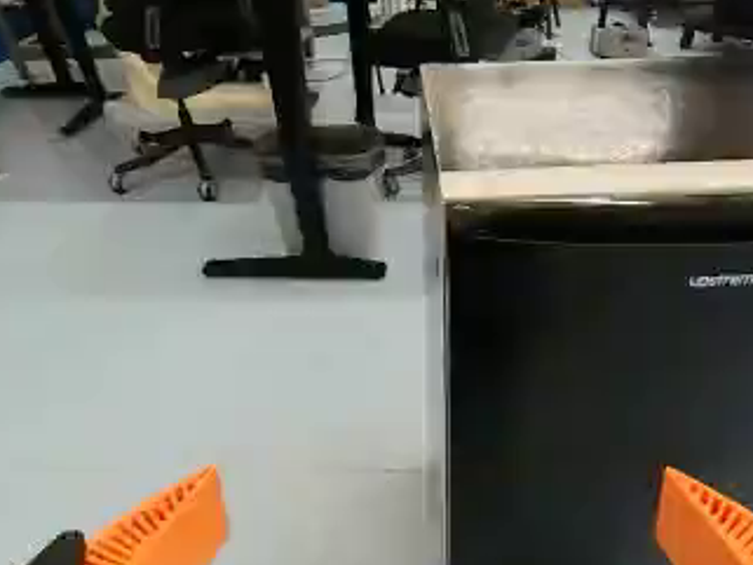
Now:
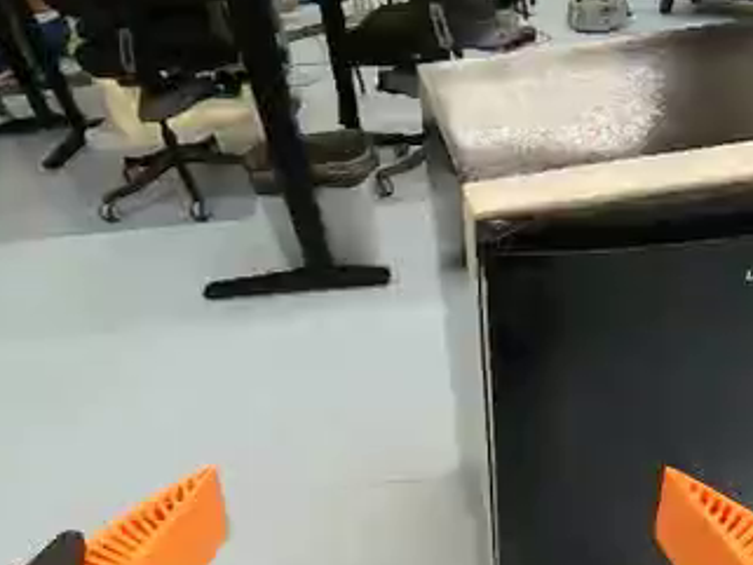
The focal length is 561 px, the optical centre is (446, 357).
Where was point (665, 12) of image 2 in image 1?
[683, 47]
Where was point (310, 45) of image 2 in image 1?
[335, 42]
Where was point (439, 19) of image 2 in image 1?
[459, 29]
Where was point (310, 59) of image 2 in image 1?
[333, 56]
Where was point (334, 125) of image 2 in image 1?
[347, 121]
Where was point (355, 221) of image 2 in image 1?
[357, 215]
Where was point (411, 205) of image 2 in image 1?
[414, 205]
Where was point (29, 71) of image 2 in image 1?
[55, 38]
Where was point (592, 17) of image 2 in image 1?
[612, 44]
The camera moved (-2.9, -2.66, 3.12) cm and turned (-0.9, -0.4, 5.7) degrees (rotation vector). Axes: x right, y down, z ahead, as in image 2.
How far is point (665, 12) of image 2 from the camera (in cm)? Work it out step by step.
In image 1: (683, 47)
Lens distortion: small
With the camera's turn undone = (683, 47) rotated by (0.9, 0.4, -5.7) degrees = (657, 12)
Disparity in x = 657 − 665 = -8 px, too small to triangulate
Estimated depth ≈ 375.9 cm
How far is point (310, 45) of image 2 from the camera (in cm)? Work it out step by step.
In image 1: (335, 42)
Lens distortion: small
With the camera's turn undone = (335, 42) rotated by (0.9, 0.4, -5.7) degrees = (307, 43)
Disparity in x = 307 − 310 = -3 px, too small to triangulate
Estimated depth ≈ 365.9 cm
